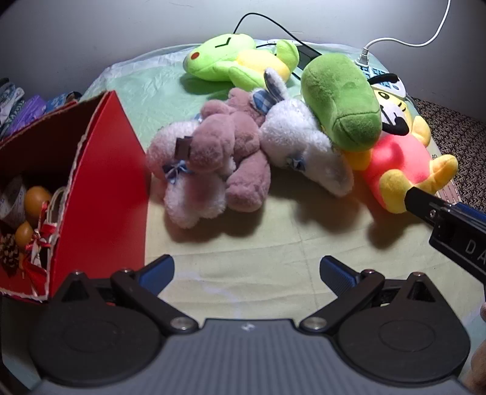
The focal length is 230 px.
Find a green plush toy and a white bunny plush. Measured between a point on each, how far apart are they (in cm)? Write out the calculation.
Green plush toy: pixel (231, 58), depth ≈ 31.4 cm
White bunny plush: pixel (292, 140), depth ≈ 21.1 cm
Gap in the image plane ≈ 18.9 cm
Depth gap = 31.4 - 21.1 = 10.3 cm
Straight-line distance = sqrt(gap in the image plane^2 + depth gap^2) = sqrt(18.9^2 + 10.3^2) = 21.5 cm
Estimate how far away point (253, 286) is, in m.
0.210
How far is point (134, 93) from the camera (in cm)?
37.5
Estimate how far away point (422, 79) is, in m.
0.515
